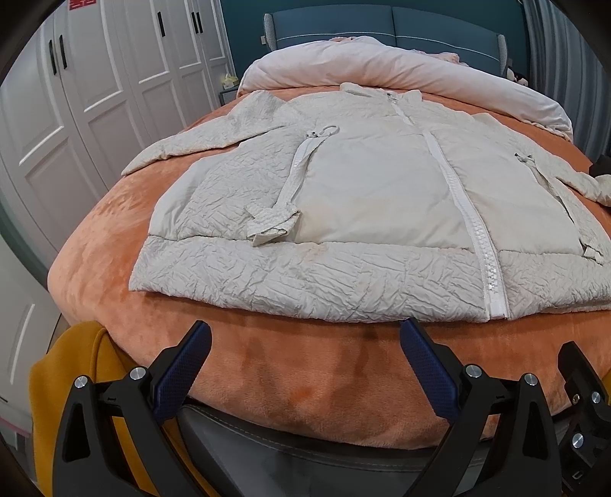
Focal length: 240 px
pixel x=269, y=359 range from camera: 123 mm
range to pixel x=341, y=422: 97 mm
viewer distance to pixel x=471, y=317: 108 mm
